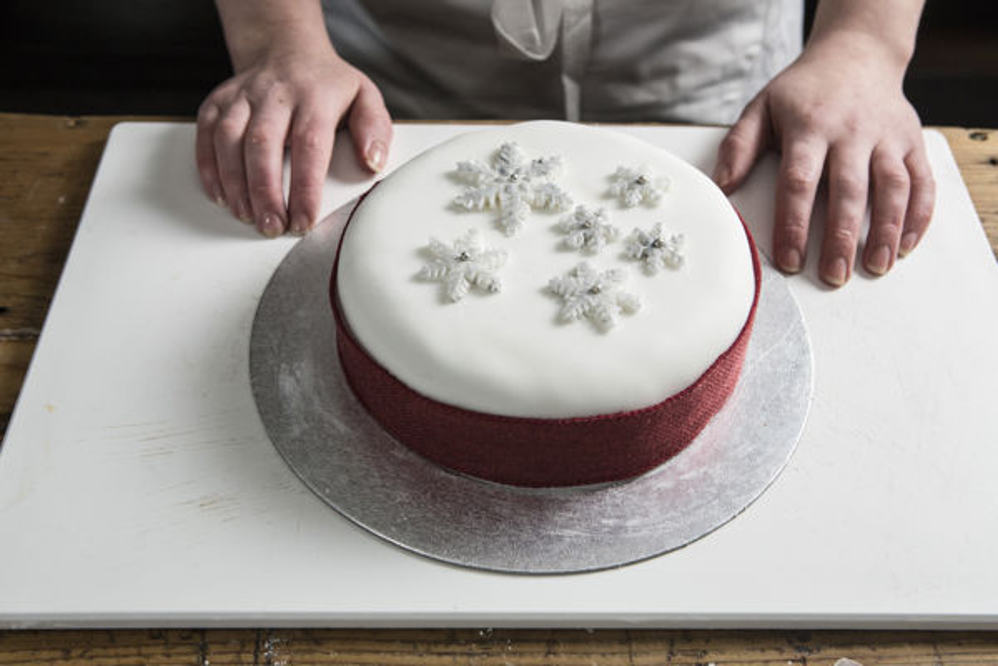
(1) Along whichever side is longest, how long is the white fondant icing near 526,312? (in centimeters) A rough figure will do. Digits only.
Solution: 20
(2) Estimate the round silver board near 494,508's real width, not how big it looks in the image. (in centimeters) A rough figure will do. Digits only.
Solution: 26
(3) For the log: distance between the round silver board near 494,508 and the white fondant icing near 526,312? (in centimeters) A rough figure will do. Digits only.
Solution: 10
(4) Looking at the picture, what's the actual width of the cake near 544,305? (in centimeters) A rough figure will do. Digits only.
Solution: 21
